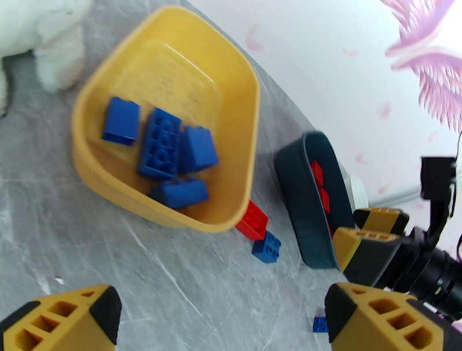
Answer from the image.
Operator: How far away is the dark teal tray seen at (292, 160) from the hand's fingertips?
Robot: I estimate 29.8 centimetres.
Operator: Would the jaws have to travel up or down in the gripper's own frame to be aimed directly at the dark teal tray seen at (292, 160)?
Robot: Shift down.
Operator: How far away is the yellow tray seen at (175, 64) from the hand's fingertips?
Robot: I estimate 29.1 centimetres.
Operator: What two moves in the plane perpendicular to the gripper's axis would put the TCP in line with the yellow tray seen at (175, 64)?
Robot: Shift 6.4 centimetres left and 8.7 centimetres up.
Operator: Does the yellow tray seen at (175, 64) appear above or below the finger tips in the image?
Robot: In the image, the yellow tray seen at (175, 64) is above the finger tips.
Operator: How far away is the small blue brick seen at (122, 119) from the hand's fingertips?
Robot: I estimate 17.7 centimetres.
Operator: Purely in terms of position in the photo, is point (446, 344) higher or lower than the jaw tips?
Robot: In the photo, point (446, 344) appears lower than the jaw tips.
